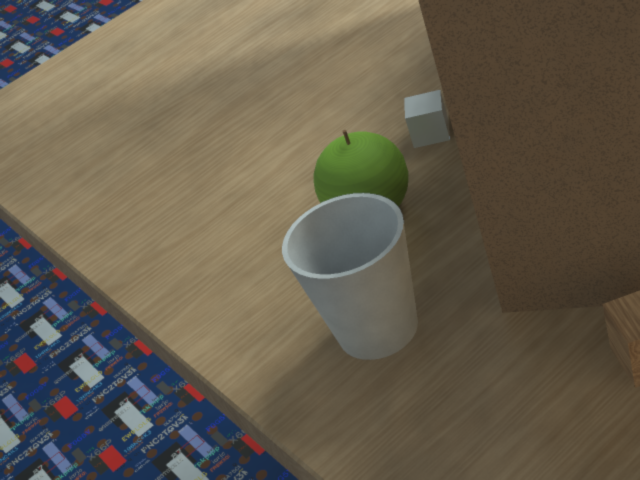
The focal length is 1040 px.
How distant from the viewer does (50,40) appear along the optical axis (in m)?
3.254

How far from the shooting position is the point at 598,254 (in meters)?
0.544

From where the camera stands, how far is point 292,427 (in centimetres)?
57.1

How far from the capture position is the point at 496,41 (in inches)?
18.53

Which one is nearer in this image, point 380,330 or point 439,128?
point 380,330

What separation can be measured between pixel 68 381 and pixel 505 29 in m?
1.673

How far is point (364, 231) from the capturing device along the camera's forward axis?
1.955 feet

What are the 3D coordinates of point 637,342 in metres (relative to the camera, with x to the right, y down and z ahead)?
(0.154, 0.050, 0.502)

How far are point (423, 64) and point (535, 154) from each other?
32.2 centimetres

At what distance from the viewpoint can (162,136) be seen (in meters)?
0.853

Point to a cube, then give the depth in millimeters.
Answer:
(426, 119), 718 millimeters

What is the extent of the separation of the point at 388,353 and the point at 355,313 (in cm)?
4.3

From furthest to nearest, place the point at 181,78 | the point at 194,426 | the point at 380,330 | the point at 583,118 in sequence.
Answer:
the point at 194,426
the point at 181,78
the point at 380,330
the point at 583,118

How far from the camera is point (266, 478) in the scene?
1.669m

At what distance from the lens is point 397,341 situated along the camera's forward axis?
584 mm

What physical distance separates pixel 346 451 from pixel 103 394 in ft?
4.802

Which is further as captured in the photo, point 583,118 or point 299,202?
point 299,202

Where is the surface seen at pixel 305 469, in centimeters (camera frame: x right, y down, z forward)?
(-0.8, 12.2, 54.8)
